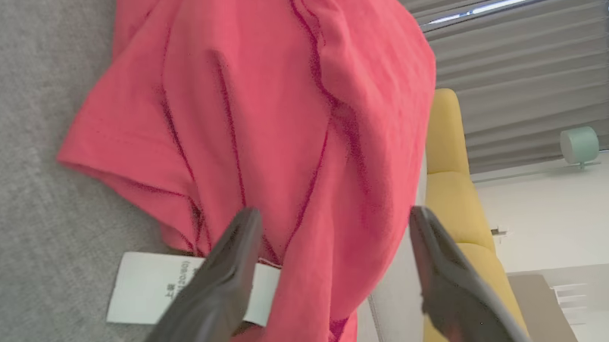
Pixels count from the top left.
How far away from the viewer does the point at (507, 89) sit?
Looks like 326.2 cm.

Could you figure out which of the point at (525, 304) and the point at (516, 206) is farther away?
The point at (516, 206) is the more distant one.

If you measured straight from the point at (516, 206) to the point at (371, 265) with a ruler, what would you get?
Roughly 284.0 cm.

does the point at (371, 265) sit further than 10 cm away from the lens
Yes.

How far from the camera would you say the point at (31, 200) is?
11.8 cm from the camera.

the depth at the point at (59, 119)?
The camera is 13.0 cm from the point at (59, 119).

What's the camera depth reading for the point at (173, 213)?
It's roughly 14.0 cm from the lens.

